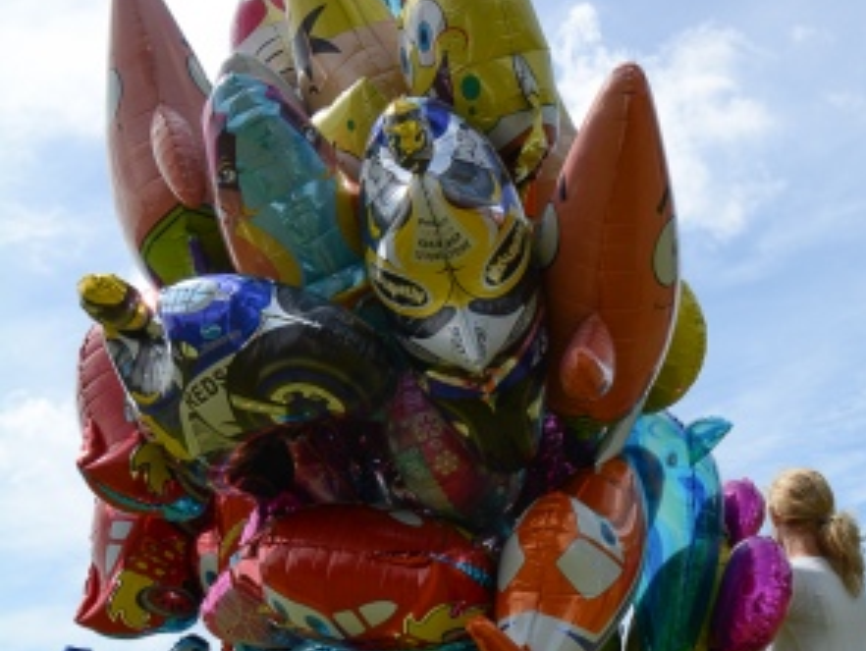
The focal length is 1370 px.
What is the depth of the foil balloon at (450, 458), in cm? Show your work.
Endpoints: (385, 413), (506, 521)
Actual size ≈ 35.9 cm
Size in the image = √((506 - 385)² + (521 - 413)²) = 162 px
Distance = focal length · actual size / size in the image = 1370 · 35.9 / 162 = 303.6 cm
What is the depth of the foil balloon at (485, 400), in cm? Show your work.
Endpoints: (422, 381), (545, 331)
Actual size ≈ 29.2 cm
Size in the image = √((545 - 422)² + (381 - 331)²) = 133 px
Distance = focal length · actual size / size in the image = 1370 · 29.2 / 133 = 300.8 cm
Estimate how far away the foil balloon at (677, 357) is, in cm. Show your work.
Endpoints: (686, 282), (648, 413)
Actual size ≈ 35.3 cm
Size in the image = √((686 - 648)² + (413 - 282)²) = 136 px
Distance = focal length · actual size / size in the image = 1370 · 35.3 / 136 = 355.6 cm
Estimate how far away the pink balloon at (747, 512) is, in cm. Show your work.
Endpoints: (734, 480), (737, 544)
Actual size ≈ 16.7 cm
Size in the image = √((737 - 734)² + (544 - 480)²) = 64 px
Distance = focal length · actual size / size in the image = 1370 · 16.7 / 64 = 357.5 cm
